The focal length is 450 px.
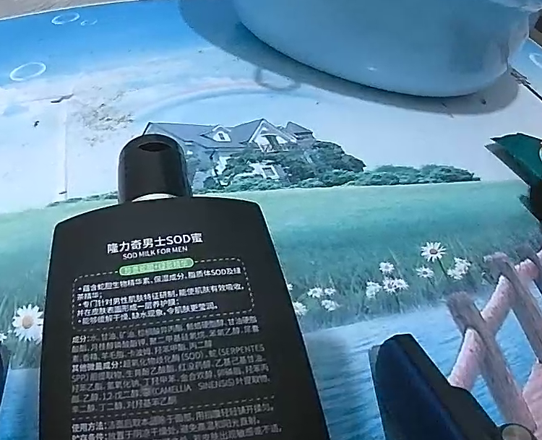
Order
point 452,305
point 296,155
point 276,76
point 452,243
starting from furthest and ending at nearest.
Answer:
point 276,76
point 296,155
point 452,243
point 452,305

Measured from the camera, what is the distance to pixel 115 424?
7.7 cm

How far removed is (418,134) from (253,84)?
0.282ft

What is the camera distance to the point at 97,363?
0.279ft

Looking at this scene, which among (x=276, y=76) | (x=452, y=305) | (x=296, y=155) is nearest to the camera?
(x=452, y=305)

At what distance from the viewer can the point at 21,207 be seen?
0.141 meters

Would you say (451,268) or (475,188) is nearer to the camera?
(451,268)

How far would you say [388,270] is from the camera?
0.476ft

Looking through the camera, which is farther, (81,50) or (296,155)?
(81,50)

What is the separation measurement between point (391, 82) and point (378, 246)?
10.0cm

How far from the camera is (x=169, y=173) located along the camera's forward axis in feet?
0.430

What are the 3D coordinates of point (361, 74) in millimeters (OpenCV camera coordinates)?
(47, -72, 212)

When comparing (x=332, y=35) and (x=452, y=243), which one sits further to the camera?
(x=332, y=35)

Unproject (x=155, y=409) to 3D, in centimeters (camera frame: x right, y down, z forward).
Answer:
(-2.2, 3.8, 8.0)

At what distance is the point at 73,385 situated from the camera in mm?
81

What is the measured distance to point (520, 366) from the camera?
0.411 feet

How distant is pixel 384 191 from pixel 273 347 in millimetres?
98

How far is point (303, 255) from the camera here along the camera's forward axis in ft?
0.474

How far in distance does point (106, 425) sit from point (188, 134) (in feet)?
0.425

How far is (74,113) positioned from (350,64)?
135mm

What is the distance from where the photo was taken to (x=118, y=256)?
0.105 metres

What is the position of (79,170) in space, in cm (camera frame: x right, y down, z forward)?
(-7.3, -1.9, 15.7)

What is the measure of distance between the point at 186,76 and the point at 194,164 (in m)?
0.071
